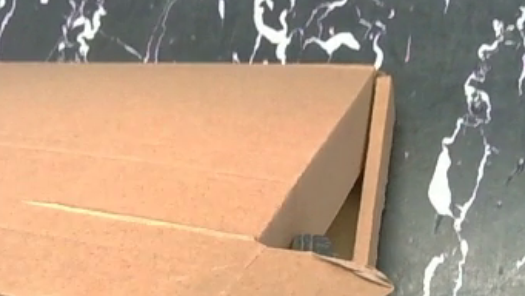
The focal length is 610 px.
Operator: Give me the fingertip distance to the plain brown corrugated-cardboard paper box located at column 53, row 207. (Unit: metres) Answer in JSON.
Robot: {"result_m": 0.053}
